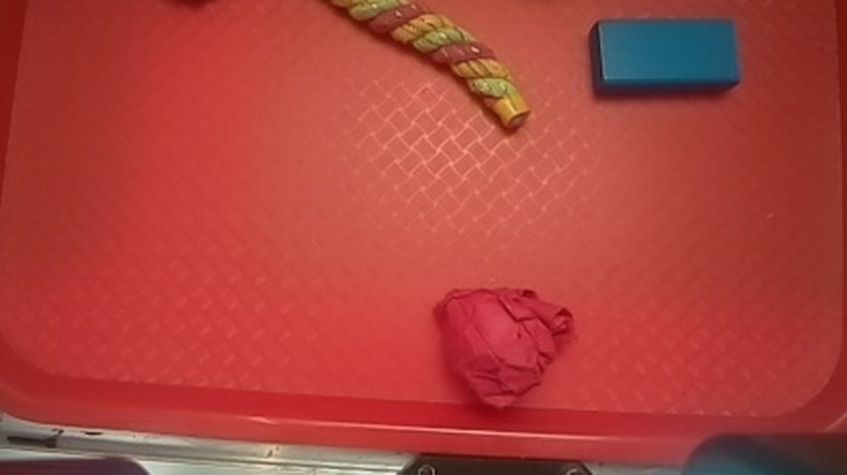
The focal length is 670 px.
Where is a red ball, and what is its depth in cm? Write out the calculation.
Position in the image: (502, 346)
Edge pixels: (443, 348), (560, 348)
Size in the image = 560 - 443 = 117 px
Real size ≈ 4.6 cm
Depth = focal length · real size / size in the image = 670 · 4.6 / 117 = 26.3 cm
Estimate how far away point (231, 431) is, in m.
0.277
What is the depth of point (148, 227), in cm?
29.6
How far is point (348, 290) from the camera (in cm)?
29.2
